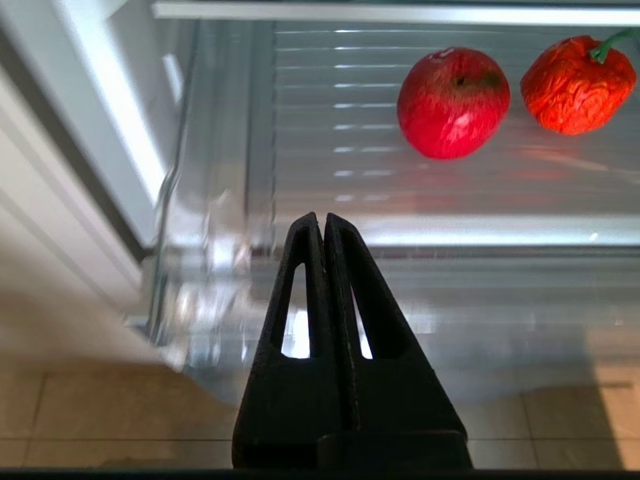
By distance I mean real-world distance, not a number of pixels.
How far would I have to move to get from pixel (391, 269) to pixel (424, 205) in a straight line?
Approx. 6cm.
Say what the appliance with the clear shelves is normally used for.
keeping food cold
Taking depth into account, what's the distance between pixel (438, 61) and the red apple at (453, 102)?
Approx. 3cm.
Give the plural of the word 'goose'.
geese
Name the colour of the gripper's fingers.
black
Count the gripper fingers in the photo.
There are two gripper fingers.
